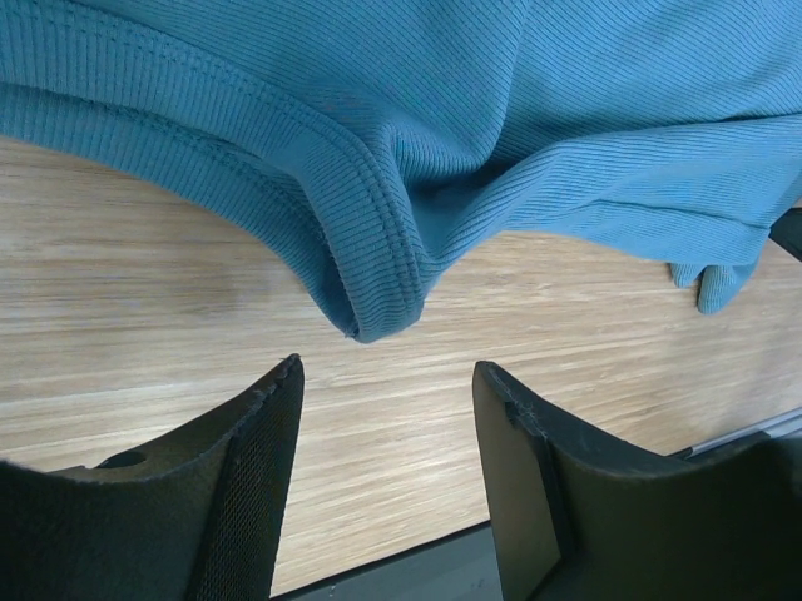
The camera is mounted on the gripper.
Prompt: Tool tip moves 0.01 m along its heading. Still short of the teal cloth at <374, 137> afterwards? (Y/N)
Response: Y

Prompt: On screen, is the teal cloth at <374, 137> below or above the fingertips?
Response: above

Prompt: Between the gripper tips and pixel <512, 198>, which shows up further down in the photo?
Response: the gripper tips

